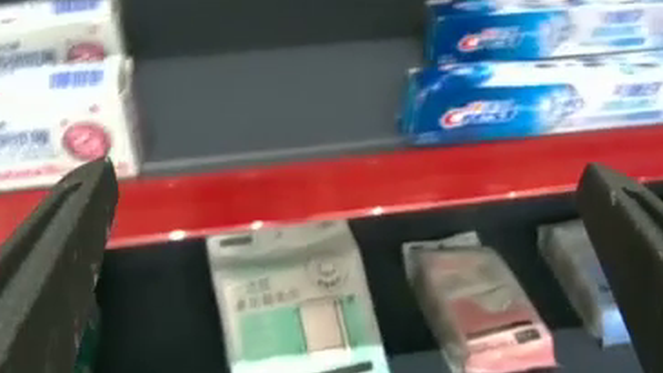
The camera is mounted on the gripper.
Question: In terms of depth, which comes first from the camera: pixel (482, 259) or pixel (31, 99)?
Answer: pixel (31, 99)

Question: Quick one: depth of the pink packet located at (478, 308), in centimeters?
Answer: 72.8

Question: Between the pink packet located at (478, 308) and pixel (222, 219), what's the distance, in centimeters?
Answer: 44.8

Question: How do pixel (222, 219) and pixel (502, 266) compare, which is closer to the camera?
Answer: pixel (222, 219)

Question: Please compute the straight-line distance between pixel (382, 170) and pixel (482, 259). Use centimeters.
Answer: 44.5

